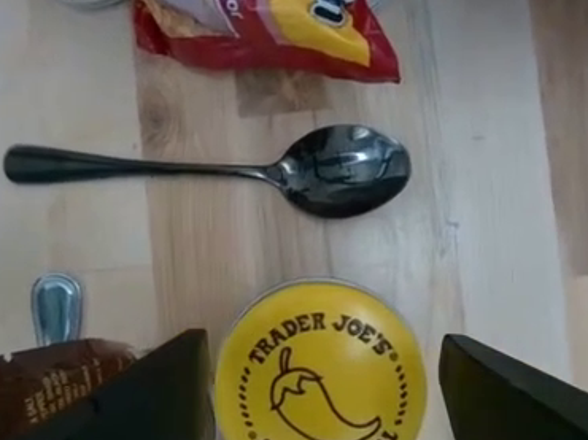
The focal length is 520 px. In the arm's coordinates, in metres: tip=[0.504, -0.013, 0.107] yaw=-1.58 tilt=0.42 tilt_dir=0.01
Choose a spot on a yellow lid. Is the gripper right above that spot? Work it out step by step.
Yellow lid: at (321, 380)
Spot straight below the gripper: (326, 352)
Error right in the picture ≈ -0.001 m
Error up in the picture ≈ -0.006 m
Picture right, in the arm's axes = (cos(yaw), sin(yaw)) = (cos(-1.58), sin(-1.58)) = (-0.009, -1.000)
Picture up, in the arm's axes = (-sin(yaw), cos(yaw)) = (1.000, -0.009)
Move = error right × picture right + error up × picture up = -0.001 × (-0.009, -1.000) + (-0.006) × (1.000, -0.009) = (-0.006, 0.001) m
Target = tip + move = (0.504, -0.013) + (-0.006, 0.001) = (0.498, -0.012) m
Length of the move = √((-0.006)² + 0.001²) = 0.006 m
Lined up (within 0.02 m)? 0.006 < 0.02, so yes
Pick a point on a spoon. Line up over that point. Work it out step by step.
Spoon: at (344, 170)
Spot straight below the gripper: (326, 352)
Error right in the picture ≈ 0.014 m
Error up in the picture ≈ 0.063 m
Picture right, in the arm's axes = (cos(yaw), sin(yaw)) = (cos(-1.58), sin(-1.58)) = (-0.009, -1.000)
Picture up, in the arm's axes = (-sin(yaw), cos(yaw)) = (1.000, -0.009)
Move = error right × picture right + error up × picture up = 0.014 × (-0.009, -1.000) + 0.063 × (1.000, -0.009) = (0.063, -0.015) m
Target = tip + move = (0.504, -0.013) + (0.063, -0.015) = (0.567, -0.028) m
Length of the move = √(0.063² + (-0.015)²) = 0.065 m
Already lined up (within 0.02 m)? 0.065 ≥ 0.02, so no
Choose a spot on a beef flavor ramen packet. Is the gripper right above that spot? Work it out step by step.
Beef flavor ramen packet: at (216, 23)
Spot straight below the gripper: (326, 352)
Error right in the picture ≈ -0.034 m
Error up in the picture ≈ 0.116 m
Picture right, in the arm's axes = (cos(yaw), sin(yaw)) = (cos(-1.58), sin(-1.58)) = (-0.009, -1.000)
Picture up, in the arm's axes = (-sin(yaw), cos(yaw)) = (1.000, -0.009)
Move = error right × picture right + error up × picture up = -0.034 × (-0.009, -1.000) + 0.116 × (1.000, -0.009) = (0.116, 0.033) m
Target = tip + move = (0.504, -0.013) + (0.116, 0.033) = (0.620, 0.020) m
Length of the move = √(0.116² + 0.033²) = 0.121 m
Lined up (within 0.02 m)? 0.121 ≥ 0.02, so no
